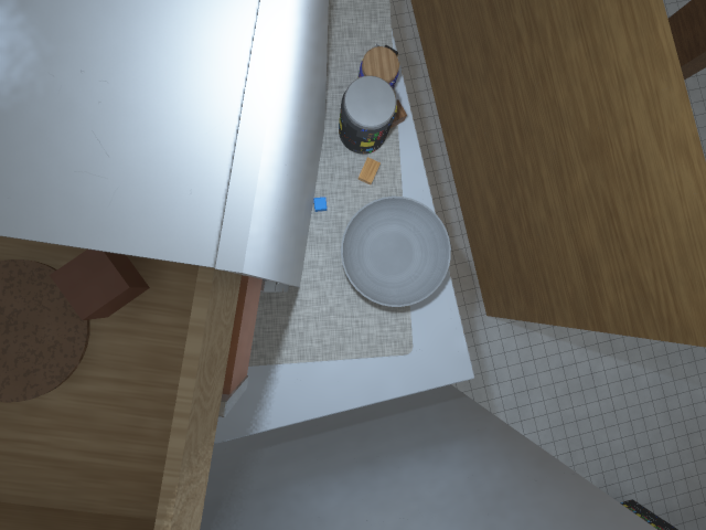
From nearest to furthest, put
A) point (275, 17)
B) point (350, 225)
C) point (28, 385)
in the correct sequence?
1. point (275, 17)
2. point (28, 385)
3. point (350, 225)

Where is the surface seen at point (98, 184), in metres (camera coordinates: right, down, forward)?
(-0.114, -0.036, 0.207)

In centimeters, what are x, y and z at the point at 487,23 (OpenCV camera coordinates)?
(34.9, -62.8, 120.1)

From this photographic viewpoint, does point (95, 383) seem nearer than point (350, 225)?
Yes

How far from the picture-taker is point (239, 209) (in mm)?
211

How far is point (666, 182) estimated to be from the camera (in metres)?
0.736

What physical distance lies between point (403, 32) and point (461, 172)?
59.4 cm

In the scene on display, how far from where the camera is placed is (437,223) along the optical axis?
31.17 inches

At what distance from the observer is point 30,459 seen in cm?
30.6

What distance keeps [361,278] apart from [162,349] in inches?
19.87

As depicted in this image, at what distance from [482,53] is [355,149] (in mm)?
686

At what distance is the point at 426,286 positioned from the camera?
2.613 feet

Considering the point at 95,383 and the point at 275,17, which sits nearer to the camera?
the point at 275,17

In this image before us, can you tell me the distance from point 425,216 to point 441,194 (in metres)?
0.948

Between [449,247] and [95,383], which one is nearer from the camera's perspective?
[95,383]

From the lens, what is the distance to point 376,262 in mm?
819

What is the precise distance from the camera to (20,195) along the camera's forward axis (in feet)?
0.671

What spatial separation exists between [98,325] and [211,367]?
102mm

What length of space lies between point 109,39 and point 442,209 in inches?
61.56

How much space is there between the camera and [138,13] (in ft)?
0.699

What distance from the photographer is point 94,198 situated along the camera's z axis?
8.14 inches

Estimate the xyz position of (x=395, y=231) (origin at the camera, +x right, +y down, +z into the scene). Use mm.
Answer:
(76, -60, 824)

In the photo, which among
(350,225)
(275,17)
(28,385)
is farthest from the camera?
(350,225)
